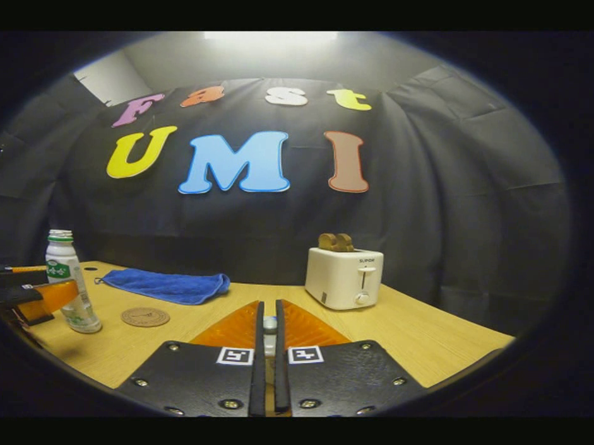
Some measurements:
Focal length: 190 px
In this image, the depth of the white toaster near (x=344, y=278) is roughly 0.399 m.
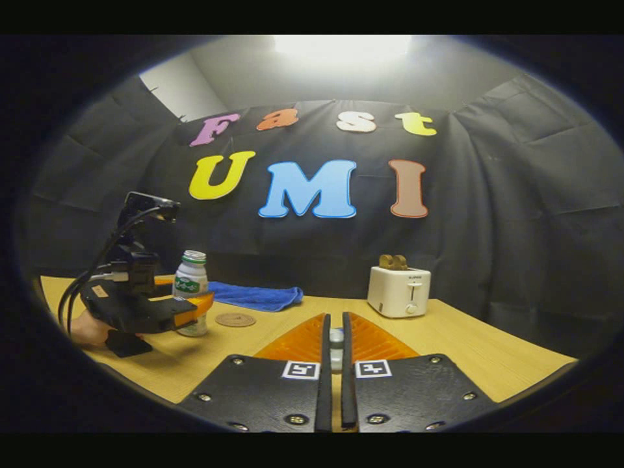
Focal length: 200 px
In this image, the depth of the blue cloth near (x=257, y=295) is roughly 0.599 m.
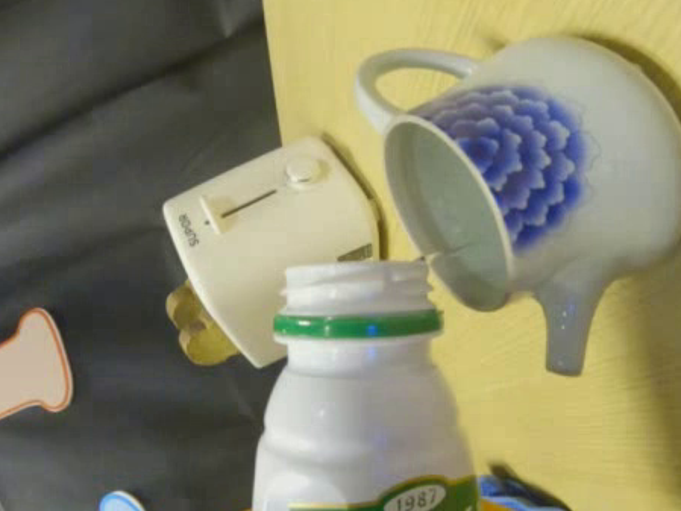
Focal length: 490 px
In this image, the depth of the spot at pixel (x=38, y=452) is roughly 0.562 m.
